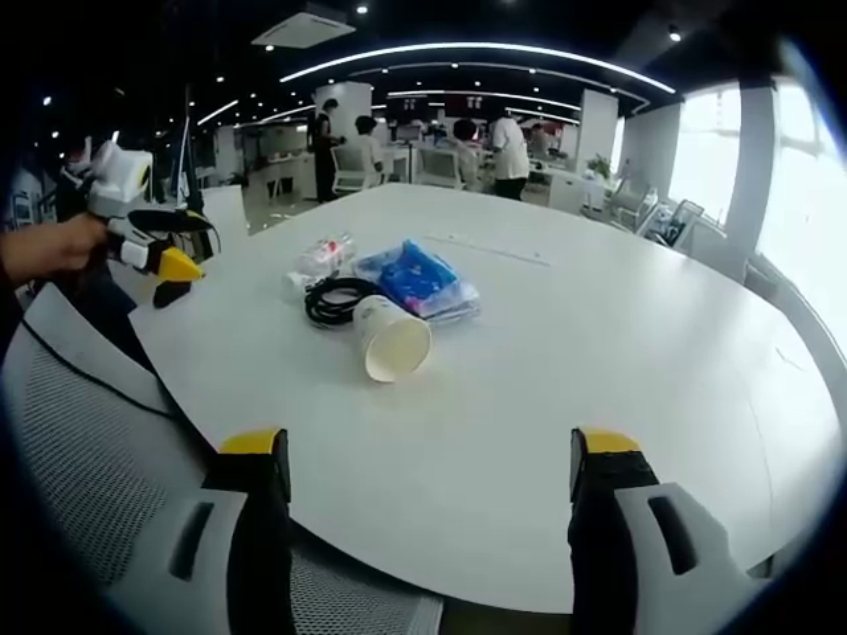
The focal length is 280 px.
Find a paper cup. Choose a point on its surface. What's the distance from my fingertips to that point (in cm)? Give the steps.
Where the fingertips would meet: at (450, 426), depth ≈ 12.8 cm
Paper cup: at (395, 340), depth ≈ 26.5 cm
Forward = object depth - fingertip depth = 26.5 - 12.8 = 13.7 cm
Right of the fingertips ≈ -4.2 cm
Down from the fingertips ≈ -2.9 cm
Straight-line distance = √(forward² + right² + down²) = √(13.7² + (-4.2)² + (-2.9)²) = 14.6 cm
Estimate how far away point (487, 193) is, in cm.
235.5
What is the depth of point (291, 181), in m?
4.218
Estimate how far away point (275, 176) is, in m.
4.259
